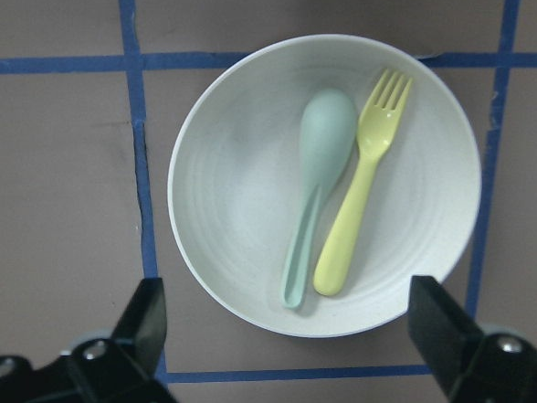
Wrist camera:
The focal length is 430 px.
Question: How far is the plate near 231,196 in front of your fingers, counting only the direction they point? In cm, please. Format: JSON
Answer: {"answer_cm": 13.6}

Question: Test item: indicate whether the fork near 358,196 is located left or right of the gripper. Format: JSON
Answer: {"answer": "right"}

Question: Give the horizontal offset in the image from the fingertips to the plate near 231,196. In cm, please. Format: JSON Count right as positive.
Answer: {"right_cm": -3.1}

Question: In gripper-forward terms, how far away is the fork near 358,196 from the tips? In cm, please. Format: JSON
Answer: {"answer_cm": 13.2}

